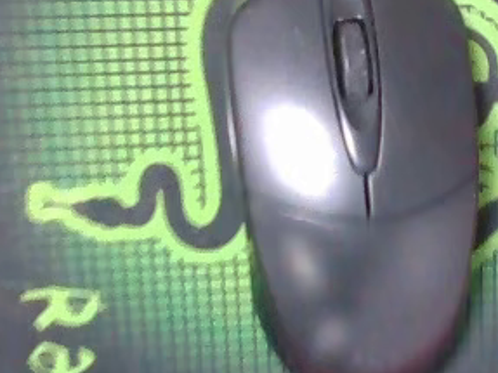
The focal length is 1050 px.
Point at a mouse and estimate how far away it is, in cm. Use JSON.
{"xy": [354, 124], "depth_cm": 24.3}
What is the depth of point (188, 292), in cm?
28.0
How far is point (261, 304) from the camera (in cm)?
26.3
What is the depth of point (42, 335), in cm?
27.8
